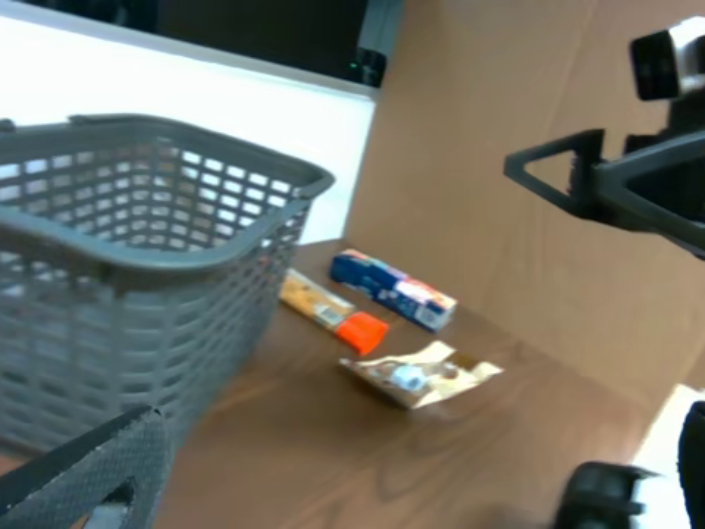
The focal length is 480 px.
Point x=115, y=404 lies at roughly 408 millimetres from the camera.
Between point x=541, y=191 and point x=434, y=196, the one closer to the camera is point x=541, y=191.
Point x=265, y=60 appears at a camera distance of 936 millimetres.
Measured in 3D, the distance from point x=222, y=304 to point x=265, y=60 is 657 millimetres.
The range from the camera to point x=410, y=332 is 903 millimetres.
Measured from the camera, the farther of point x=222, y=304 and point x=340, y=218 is point x=340, y=218.
